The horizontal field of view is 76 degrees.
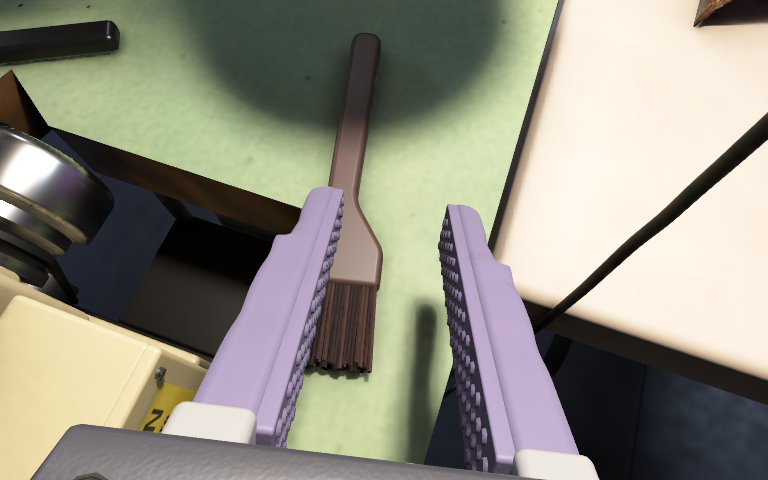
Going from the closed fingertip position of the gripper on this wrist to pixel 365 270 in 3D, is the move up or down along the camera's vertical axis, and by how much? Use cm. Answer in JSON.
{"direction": "down", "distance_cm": 2.0}

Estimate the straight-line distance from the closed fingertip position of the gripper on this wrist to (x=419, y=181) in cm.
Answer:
7.2

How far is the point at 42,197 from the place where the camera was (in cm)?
21.4

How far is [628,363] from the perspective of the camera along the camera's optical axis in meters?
0.953

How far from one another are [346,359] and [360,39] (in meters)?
0.165

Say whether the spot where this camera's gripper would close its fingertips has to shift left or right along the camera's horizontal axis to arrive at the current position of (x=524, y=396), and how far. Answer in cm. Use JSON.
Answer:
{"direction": "right", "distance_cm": 2.2}

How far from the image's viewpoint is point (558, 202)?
266mm

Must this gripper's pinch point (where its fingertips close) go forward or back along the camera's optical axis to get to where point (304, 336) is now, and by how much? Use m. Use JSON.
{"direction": "back", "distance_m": 0.068}

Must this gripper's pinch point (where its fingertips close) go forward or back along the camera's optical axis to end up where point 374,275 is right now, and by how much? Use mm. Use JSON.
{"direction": "forward", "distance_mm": 37}

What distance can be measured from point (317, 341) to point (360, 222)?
54 millimetres

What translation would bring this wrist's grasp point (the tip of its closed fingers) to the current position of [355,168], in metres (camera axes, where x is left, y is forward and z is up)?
(0.016, 0.057, 0.026)

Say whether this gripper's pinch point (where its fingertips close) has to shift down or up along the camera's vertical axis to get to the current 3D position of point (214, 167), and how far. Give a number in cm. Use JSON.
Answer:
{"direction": "up", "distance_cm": 2.8}

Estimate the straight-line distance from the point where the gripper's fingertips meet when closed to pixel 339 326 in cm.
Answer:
5.6

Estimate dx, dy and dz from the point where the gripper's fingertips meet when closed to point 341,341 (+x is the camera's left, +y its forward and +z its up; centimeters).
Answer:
(2.0, 2.7, -4.8)

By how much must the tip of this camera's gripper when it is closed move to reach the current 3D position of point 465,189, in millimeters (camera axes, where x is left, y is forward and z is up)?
(-36, 66, 17)

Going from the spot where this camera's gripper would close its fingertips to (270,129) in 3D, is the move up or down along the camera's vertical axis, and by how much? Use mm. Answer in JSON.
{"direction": "up", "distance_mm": 48}

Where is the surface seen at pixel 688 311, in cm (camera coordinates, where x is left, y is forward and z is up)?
(-15.1, 24.3, -3.6)

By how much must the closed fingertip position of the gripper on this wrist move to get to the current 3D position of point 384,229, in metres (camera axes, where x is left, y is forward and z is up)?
(0.003, 0.057, -0.003)

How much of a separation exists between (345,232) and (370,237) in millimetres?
11

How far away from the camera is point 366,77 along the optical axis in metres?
0.246
